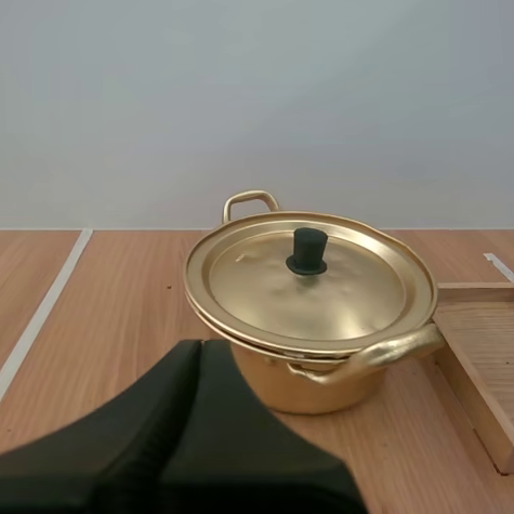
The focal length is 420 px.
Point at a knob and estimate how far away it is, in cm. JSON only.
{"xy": [306, 250], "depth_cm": 27.3}
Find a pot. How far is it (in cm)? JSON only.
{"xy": [312, 379], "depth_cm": 23.0}
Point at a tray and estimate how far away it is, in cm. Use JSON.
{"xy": [501, 361], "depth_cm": 30.7}
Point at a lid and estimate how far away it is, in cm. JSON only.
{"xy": [328, 292], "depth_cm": 26.6}
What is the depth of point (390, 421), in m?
0.27
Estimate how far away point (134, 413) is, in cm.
7.4
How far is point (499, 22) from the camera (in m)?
0.40
